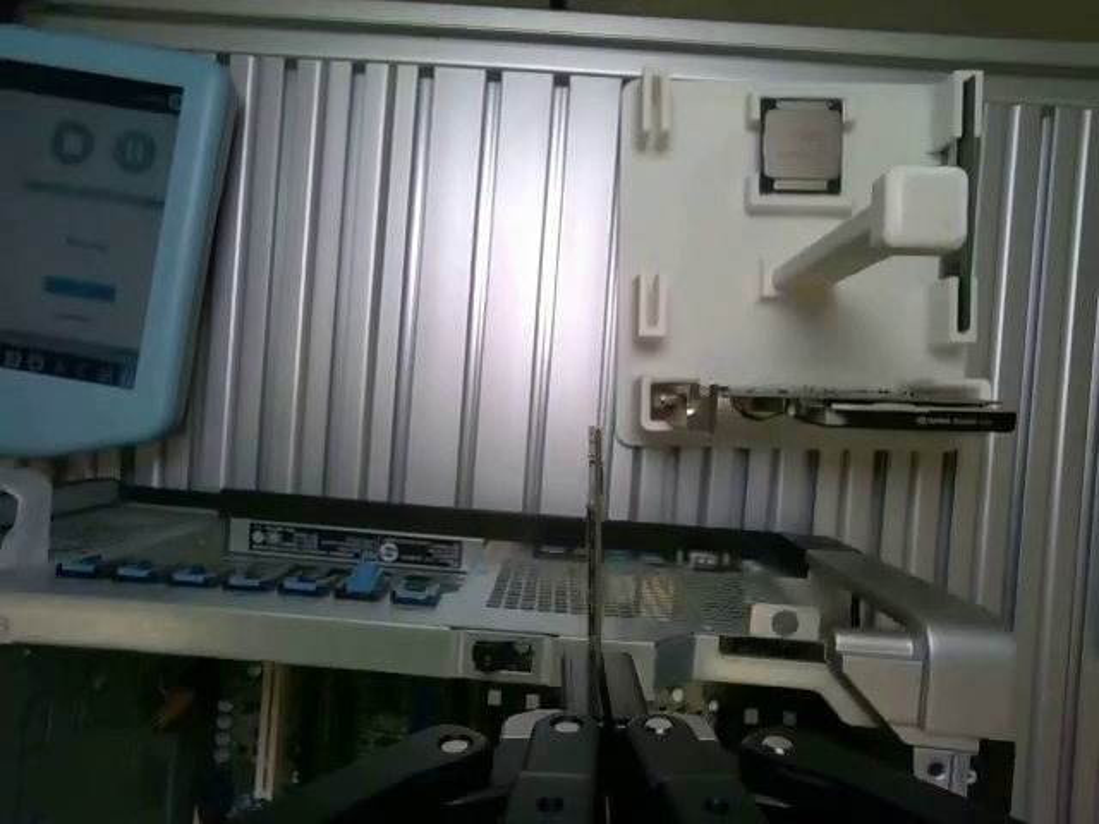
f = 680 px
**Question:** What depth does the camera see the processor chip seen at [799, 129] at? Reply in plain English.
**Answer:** The estimated depth of the processor chip seen at [799, 129] from the camera is 0.367 meters.

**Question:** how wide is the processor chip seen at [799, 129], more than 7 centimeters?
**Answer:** No.

